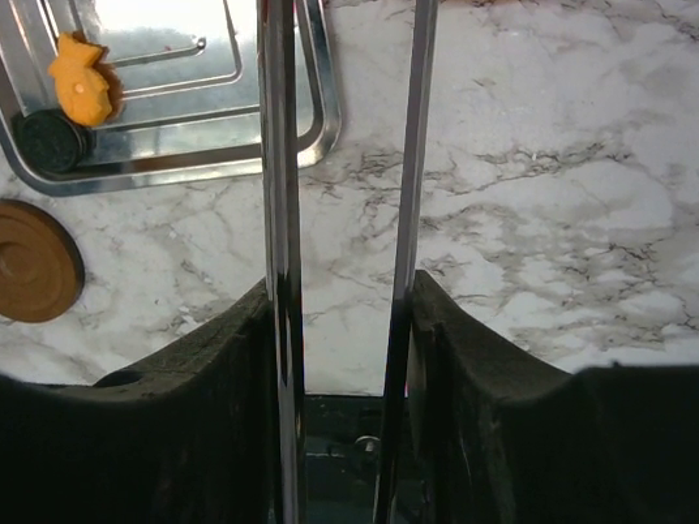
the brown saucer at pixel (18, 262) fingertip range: 16 inches
